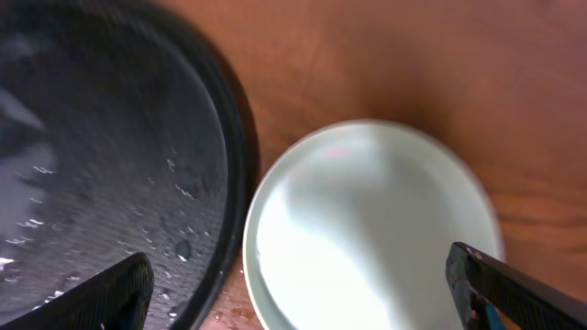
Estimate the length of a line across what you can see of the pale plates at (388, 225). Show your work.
Physical size ≈ 20.3 cm
Edge pixels: (246, 225), (497, 225)
Size in the image = 497 − 246 = 251 px
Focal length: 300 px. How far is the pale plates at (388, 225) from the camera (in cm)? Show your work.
Depth = focal length × physical size ÷ size in the image = 300 × 20.3 ÷ 251 = 24.3 cm
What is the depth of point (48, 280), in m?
0.205
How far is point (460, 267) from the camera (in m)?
0.087
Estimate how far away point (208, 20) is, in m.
0.269
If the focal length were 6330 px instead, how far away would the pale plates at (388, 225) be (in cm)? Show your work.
Depth = focal length × physical size ÷ size in the image = 6330 × 20.3 ÷ 251 = 511.9 cm
